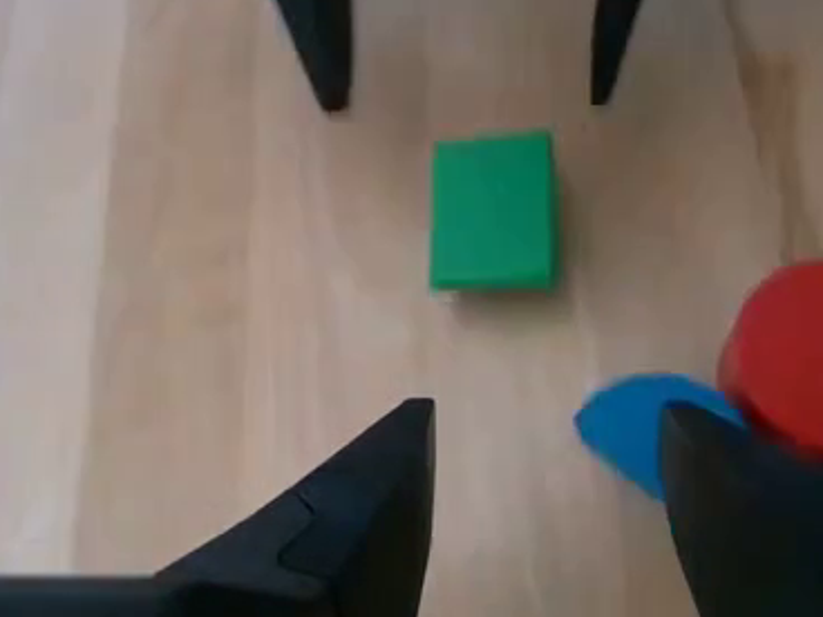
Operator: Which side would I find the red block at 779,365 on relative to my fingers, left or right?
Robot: Right, no doubt.
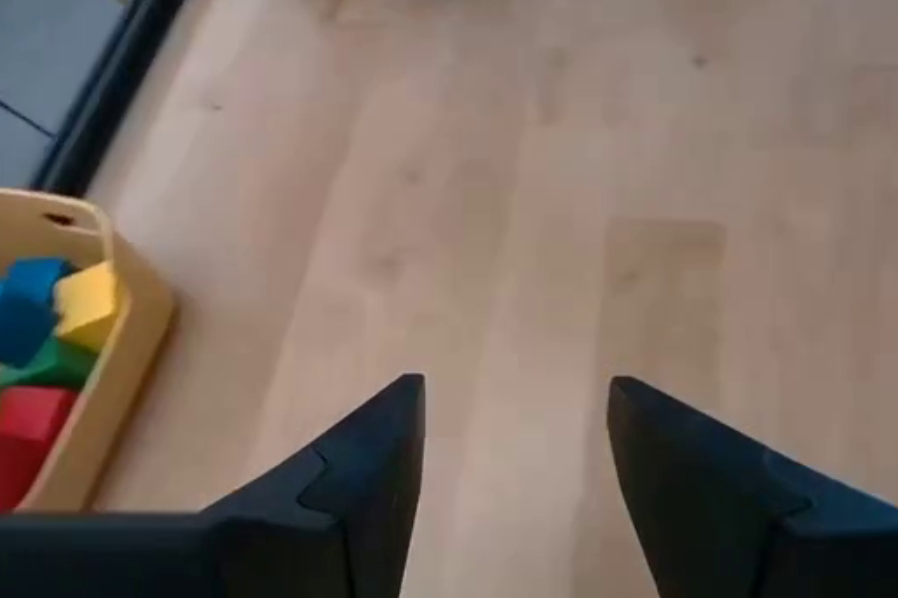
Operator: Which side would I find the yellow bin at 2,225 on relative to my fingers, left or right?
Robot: Left, no doubt.
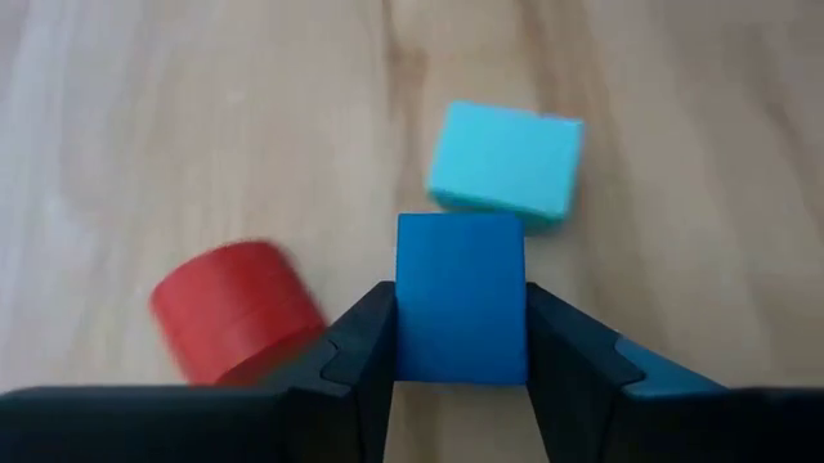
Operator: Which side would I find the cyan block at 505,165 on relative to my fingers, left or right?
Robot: Right, no doubt.
